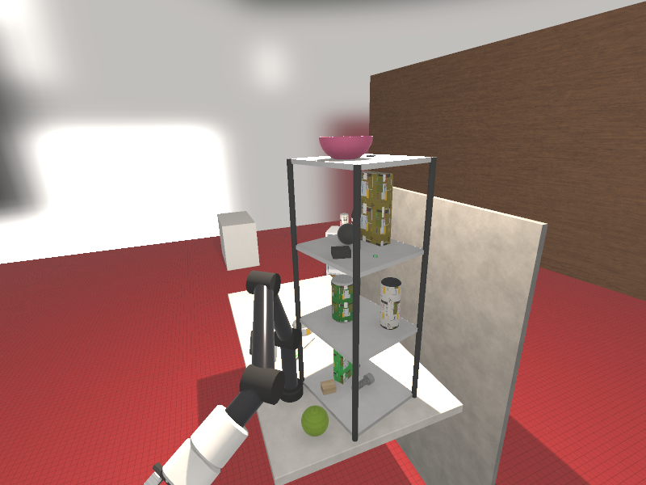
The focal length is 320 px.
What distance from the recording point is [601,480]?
1482 mm

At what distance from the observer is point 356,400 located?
77.7cm

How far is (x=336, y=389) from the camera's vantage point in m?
0.97

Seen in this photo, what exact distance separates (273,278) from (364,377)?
0.48 meters

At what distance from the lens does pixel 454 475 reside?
1282mm

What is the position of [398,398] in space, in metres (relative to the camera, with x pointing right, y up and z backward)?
(0.218, -0.450, -0.932)

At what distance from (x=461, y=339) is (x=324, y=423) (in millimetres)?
591

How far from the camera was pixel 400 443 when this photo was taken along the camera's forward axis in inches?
65.45

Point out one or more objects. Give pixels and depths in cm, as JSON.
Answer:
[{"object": "box", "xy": [376, 207], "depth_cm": 81.8}, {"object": "ball", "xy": [346, 234], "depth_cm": 82.6}, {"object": "block", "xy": [328, 387], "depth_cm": 95.1}, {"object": "can", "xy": [341, 298], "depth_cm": 88.0}]

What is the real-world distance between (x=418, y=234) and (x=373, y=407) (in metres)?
0.66

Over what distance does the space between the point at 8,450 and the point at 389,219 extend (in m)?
2.33

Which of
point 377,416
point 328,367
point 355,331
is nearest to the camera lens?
point 355,331

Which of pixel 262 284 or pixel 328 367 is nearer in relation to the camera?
pixel 262 284

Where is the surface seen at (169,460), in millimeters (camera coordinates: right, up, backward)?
(-238, -339, -504)

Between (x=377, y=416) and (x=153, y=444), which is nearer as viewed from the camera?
(x=377, y=416)

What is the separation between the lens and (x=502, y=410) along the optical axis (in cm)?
100.9

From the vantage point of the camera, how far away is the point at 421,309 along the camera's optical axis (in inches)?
33.63

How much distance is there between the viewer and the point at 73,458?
5.406 ft
